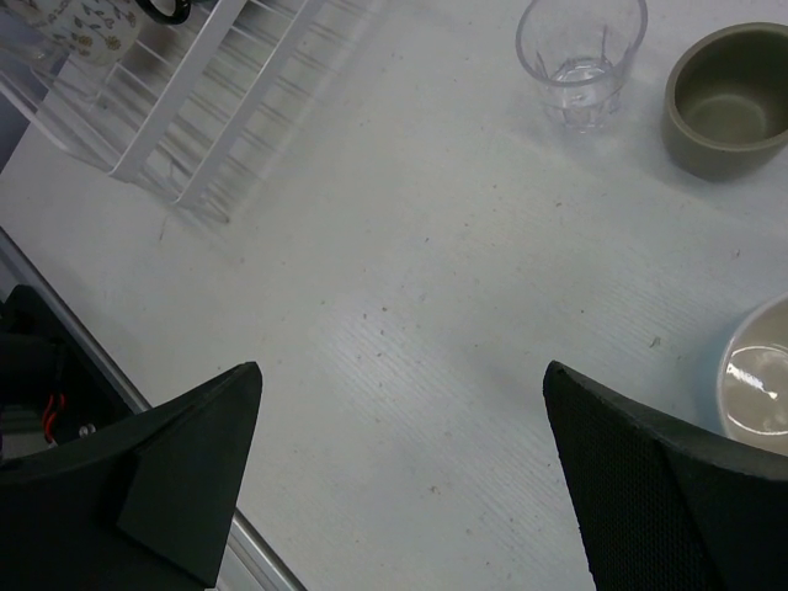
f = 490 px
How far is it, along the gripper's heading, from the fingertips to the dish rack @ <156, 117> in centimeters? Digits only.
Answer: 20
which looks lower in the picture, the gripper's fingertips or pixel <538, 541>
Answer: Pixel <538, 541>
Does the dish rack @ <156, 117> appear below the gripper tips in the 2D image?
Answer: Nope
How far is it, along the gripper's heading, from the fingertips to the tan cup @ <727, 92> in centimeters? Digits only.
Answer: 18
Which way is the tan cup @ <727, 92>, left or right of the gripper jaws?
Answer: right
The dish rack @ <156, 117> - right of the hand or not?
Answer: Nope
